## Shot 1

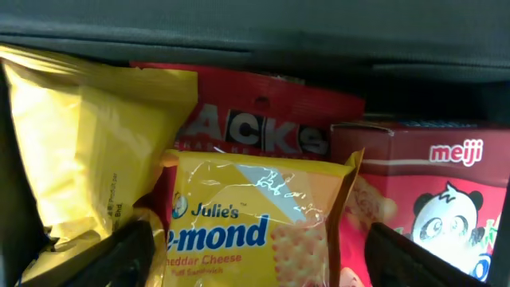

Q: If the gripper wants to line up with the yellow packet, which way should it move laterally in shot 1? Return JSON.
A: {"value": "left"}
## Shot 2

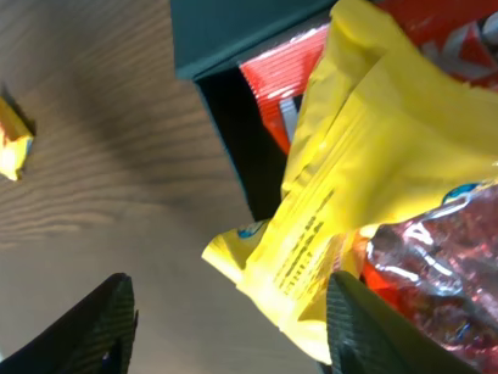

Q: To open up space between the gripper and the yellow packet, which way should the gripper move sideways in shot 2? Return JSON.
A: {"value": "left"}
